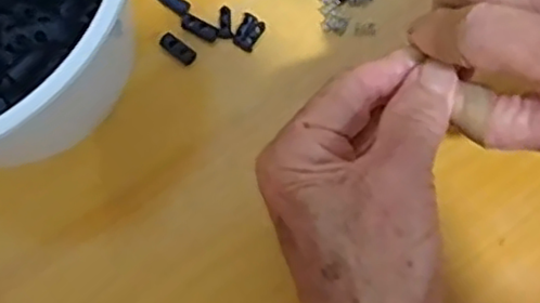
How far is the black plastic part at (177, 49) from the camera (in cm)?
35.4
